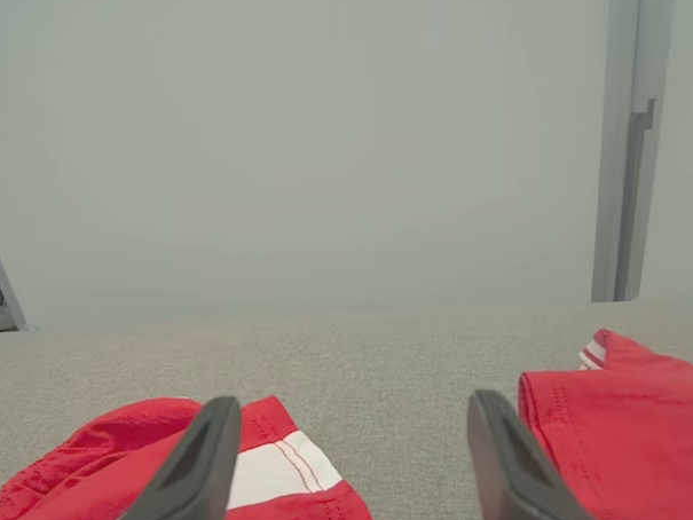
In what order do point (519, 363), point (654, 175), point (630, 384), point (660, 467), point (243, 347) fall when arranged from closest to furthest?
point (660, 467), point (630, 384), point (519, 363), point (243, 347), point (654, 175)

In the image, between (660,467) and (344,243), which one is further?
(344,243)

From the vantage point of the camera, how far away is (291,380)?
410mm

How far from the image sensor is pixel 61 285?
98.0 cm

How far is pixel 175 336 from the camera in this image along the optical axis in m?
0.527

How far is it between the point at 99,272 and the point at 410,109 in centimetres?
56.8

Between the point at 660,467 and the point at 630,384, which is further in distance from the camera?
the point at 630,384

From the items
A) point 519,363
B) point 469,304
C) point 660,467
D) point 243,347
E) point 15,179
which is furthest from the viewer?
point 15,179

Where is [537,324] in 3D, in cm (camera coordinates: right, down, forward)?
(15.7, 5.4, 46.6)

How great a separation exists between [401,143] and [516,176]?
0.519ft

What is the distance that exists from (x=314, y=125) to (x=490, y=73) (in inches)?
9.27

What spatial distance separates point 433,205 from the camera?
2.660 feet

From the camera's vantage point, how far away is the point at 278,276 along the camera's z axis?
0.892 m

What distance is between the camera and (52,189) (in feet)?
3.018

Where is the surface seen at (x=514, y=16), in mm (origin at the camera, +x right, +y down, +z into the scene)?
(198, -283, 726)

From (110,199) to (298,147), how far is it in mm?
317

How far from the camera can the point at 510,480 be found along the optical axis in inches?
3.14

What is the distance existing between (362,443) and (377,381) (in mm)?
74

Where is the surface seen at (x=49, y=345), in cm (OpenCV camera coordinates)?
(-29.5, 8.4, 55.2)

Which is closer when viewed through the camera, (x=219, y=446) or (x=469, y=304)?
(x=219, y=446)

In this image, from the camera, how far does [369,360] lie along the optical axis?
0.428 meters

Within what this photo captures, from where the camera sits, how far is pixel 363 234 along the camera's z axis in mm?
843

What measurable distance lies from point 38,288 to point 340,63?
64.5 cm
